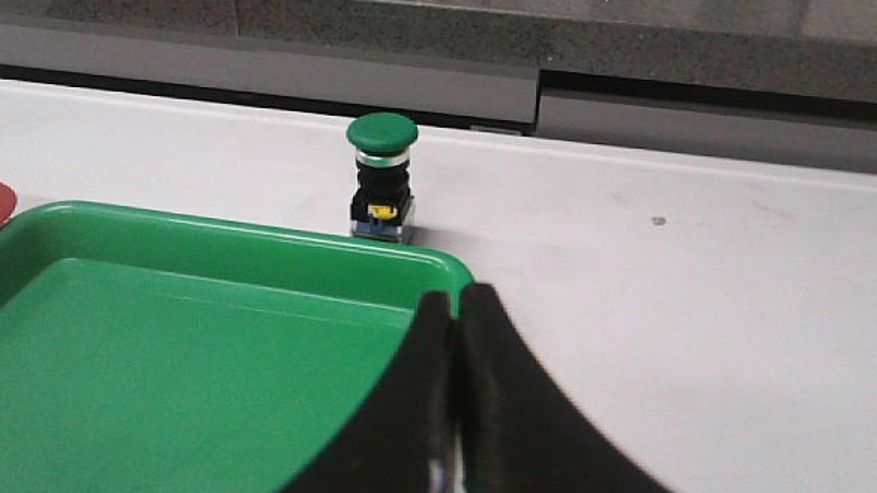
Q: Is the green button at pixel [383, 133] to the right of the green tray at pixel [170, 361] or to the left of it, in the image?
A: right
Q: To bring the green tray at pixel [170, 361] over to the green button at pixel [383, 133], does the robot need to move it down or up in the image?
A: up
